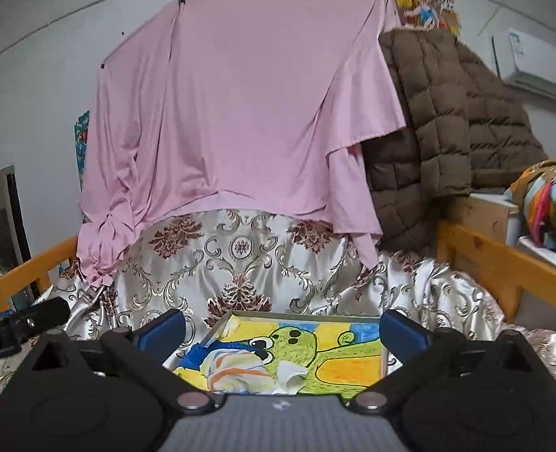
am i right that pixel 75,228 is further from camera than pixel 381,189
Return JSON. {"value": true}
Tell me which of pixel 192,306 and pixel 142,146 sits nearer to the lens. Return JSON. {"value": "pixel 192,306"}
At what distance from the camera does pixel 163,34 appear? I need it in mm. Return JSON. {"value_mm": 1026}
